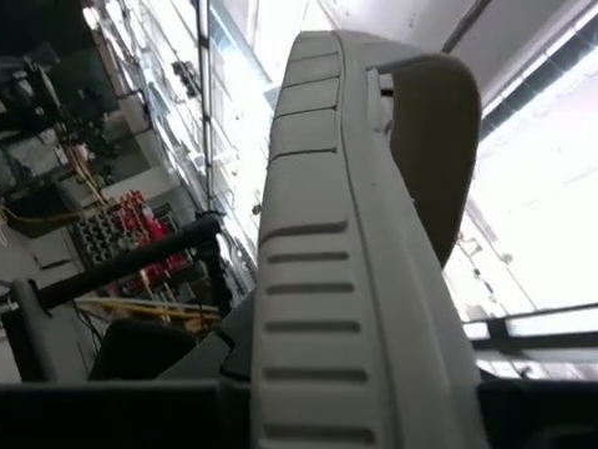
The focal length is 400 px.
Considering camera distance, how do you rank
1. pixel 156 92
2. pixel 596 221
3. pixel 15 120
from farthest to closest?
pixel 156 92 > pixel 15 120 > pixel 596 221

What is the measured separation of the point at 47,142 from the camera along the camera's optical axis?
13.127 feet

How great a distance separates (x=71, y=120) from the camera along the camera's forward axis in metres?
3.74

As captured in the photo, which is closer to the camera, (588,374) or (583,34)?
(583,34)

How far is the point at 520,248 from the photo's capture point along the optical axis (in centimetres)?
244.0

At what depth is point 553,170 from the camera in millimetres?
2095

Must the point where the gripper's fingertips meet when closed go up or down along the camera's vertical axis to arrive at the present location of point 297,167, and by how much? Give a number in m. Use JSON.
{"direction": "up", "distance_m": 0.031}

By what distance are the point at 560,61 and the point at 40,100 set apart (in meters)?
4.17

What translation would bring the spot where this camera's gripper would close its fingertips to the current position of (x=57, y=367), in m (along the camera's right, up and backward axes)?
(-0.442, -0.241, -0.587)

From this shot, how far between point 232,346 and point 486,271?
112.96 inches

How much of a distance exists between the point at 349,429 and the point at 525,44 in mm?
2393

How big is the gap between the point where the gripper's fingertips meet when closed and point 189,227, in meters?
0.80

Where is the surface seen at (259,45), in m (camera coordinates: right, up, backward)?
(-0.398, 1.781, -4.004)

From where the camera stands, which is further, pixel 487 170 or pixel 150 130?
pixel 150 130

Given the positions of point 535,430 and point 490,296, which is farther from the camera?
point 490,296

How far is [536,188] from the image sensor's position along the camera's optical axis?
2221mm

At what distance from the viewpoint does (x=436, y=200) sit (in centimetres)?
14.5

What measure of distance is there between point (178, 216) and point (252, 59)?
6.800ft

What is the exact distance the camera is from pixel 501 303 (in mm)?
2623

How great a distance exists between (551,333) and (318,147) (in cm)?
170.7

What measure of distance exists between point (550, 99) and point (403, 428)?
74.98 inches

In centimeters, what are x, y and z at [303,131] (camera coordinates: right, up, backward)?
(0.1, 1.9, -8.4)

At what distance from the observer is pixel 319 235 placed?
65 mm

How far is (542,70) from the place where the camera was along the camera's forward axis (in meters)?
1.56

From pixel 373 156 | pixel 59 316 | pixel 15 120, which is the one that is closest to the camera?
pixel 373 156

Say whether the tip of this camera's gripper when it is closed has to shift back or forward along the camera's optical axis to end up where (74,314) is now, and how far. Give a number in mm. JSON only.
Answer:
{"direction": "forward", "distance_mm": 783}

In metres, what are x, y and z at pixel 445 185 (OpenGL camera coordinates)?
(0.050, 0.013, -0.142)
